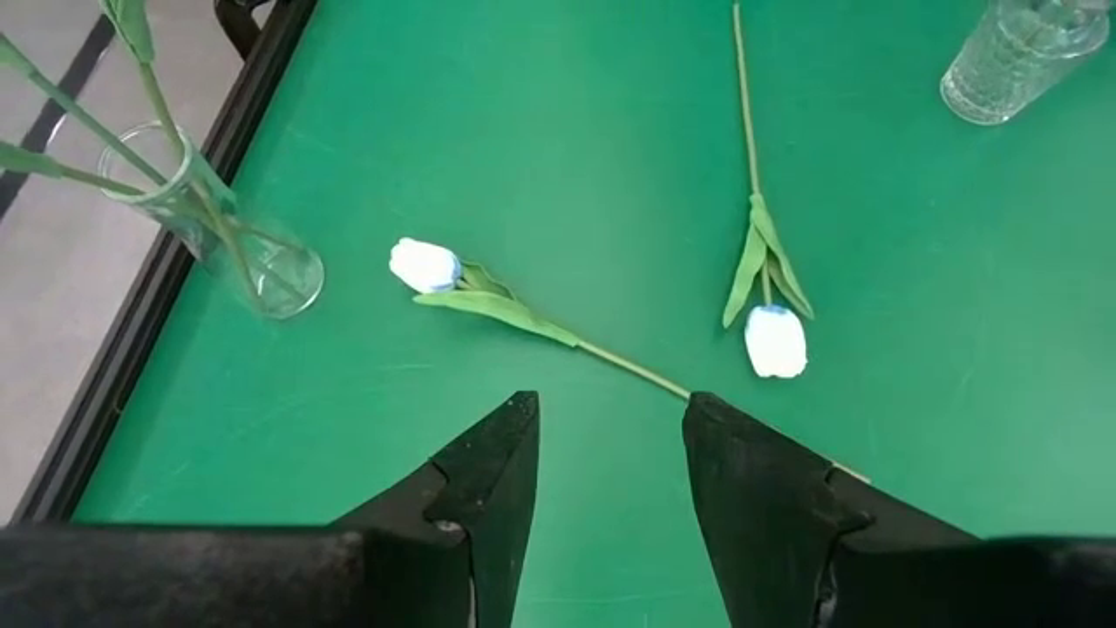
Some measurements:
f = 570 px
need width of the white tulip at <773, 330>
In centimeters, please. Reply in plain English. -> Close to 3.8 centimeters.
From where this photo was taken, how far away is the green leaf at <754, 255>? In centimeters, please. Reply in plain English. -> It's 40.2 centimeters away.
